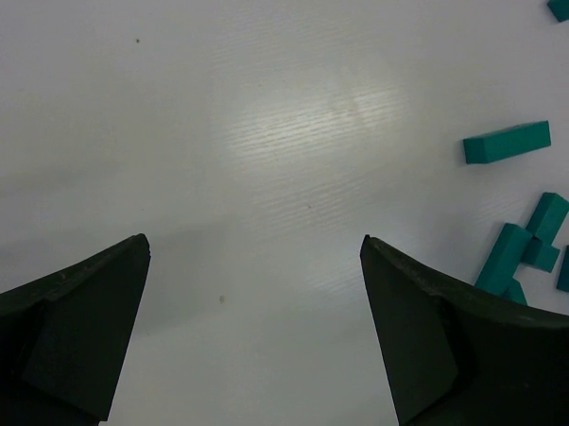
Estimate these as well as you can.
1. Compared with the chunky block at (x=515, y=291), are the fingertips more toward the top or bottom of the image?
Top.
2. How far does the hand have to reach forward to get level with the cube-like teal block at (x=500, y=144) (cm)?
16.8 cm.
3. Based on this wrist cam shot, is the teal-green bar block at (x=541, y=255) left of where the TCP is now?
Nope.
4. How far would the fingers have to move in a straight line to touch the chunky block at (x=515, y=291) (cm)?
34.1 cm.
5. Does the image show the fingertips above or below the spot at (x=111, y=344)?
Above.
